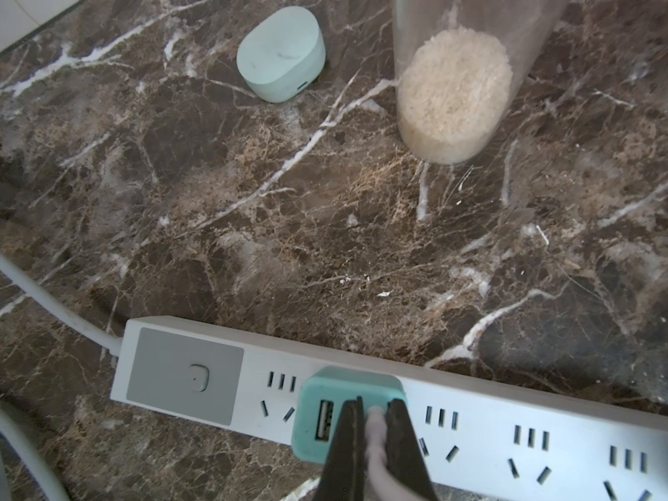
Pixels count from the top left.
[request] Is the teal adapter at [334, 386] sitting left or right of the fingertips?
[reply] Left.
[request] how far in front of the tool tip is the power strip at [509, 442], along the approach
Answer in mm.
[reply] About 20 mm.
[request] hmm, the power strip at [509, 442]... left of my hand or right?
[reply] Right.
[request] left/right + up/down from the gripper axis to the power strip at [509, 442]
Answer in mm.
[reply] 65 mm to the right; 48 mm down.
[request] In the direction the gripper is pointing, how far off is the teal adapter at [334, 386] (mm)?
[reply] About 13 mm.
